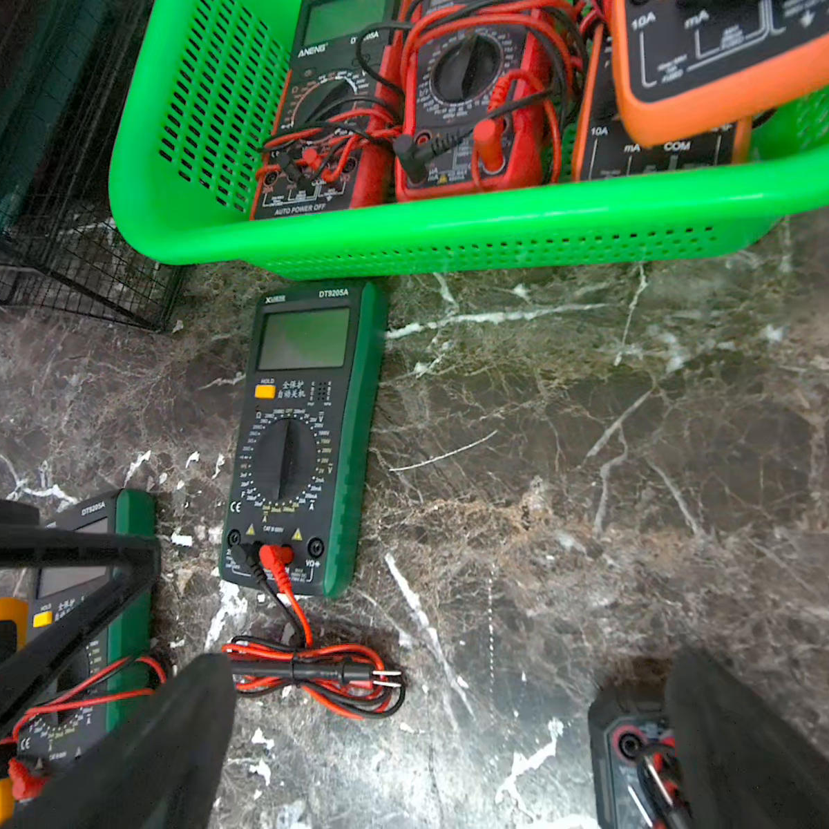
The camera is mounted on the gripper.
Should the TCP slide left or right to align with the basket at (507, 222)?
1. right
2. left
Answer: 1
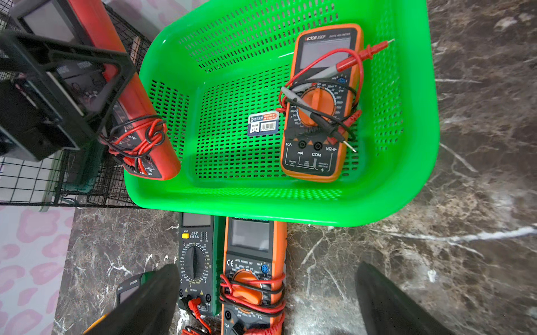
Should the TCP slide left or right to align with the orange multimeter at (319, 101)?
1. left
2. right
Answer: 2
